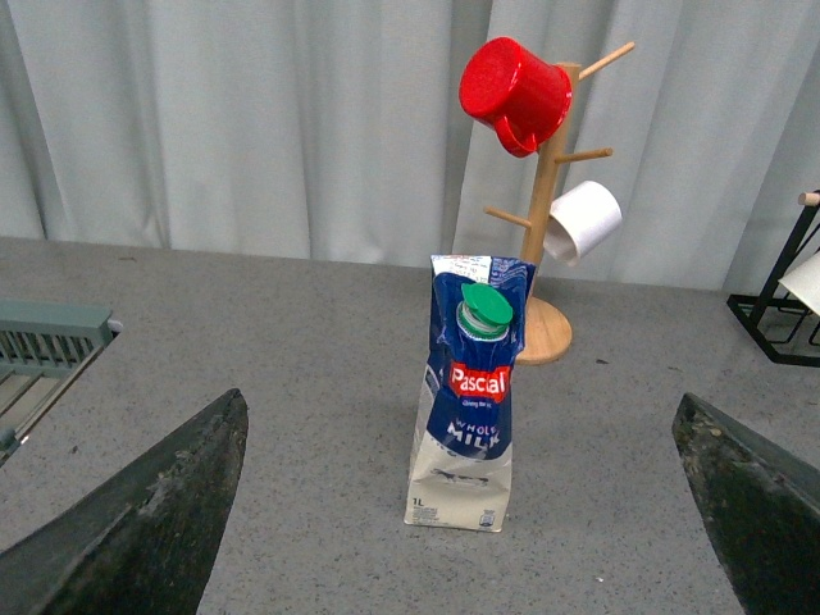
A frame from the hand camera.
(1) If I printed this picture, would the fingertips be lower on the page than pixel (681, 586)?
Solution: No.
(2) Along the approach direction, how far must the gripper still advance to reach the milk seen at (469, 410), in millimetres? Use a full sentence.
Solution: The approach-axis offset between the TCP and the milk seen at (469, 410) is 148 mm.
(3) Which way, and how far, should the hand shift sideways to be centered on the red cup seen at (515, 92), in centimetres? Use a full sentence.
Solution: The lateral offset of the red cup seen at (515, 92) from the gripper fingertips is 7.5 cm to the right.
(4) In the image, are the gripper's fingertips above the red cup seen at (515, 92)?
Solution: No.
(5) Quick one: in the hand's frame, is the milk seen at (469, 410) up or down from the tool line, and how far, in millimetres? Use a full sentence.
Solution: The gripper's vertical error to the milk seen at (469, 410), expressed in its own frame, is 123 mm down.
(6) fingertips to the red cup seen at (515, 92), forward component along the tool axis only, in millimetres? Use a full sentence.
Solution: The axial distance from the jaws to the red cup seen at (515, 92) is 357 mm.
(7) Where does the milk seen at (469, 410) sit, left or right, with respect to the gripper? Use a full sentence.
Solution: Relative to the gripper, the milk seen at (469, 410) is on the right.
